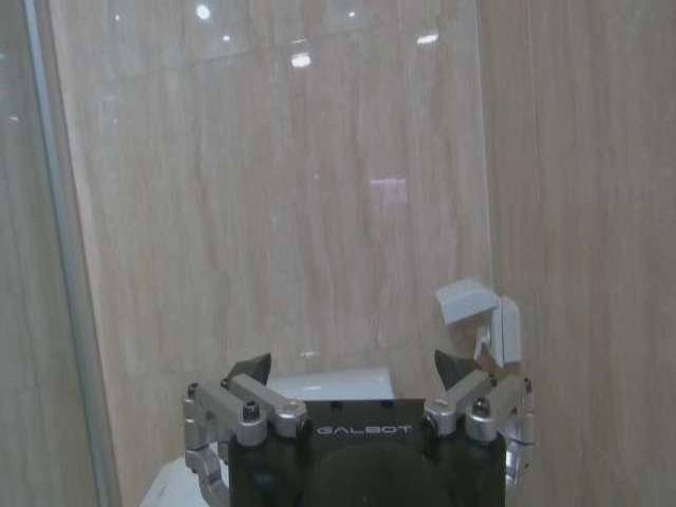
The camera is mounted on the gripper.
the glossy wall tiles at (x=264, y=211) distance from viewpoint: 0.846 m
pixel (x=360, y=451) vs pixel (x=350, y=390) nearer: Pixel (x=360, y=451)
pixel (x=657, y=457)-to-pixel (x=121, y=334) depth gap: 0.548 m
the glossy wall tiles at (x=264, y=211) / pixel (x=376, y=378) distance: 0.402 m
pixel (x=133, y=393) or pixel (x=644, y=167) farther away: Pixel (x=133, y=393)
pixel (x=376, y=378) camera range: 0.711 m
